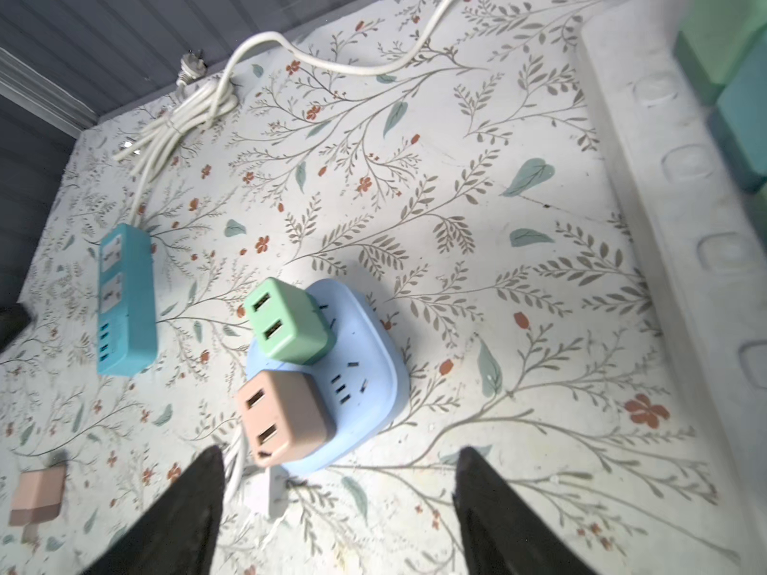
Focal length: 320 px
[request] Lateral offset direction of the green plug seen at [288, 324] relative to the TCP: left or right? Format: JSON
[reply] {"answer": "left"}
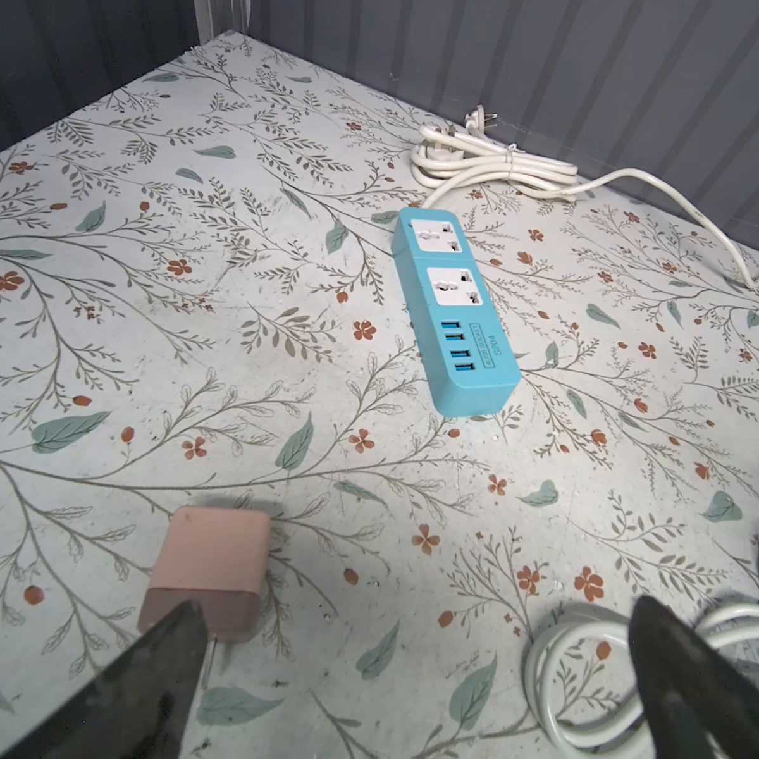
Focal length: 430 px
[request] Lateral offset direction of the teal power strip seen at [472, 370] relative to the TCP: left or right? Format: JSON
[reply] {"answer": "right"}
